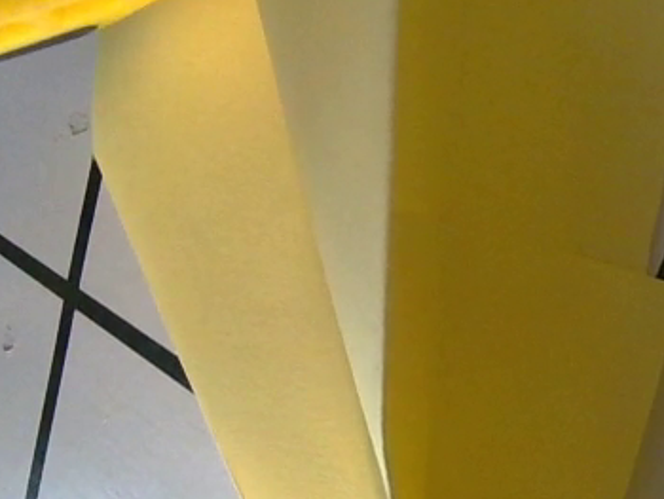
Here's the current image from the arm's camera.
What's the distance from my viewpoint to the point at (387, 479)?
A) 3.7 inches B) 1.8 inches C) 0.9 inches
A
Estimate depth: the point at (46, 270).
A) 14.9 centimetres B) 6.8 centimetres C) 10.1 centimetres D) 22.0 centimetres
A
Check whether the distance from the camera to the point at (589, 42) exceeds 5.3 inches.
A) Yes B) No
B
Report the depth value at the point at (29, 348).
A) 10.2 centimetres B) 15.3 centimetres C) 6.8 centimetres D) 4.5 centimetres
B
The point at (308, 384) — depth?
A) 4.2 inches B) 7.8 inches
A
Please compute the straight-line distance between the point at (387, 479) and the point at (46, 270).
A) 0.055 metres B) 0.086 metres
B
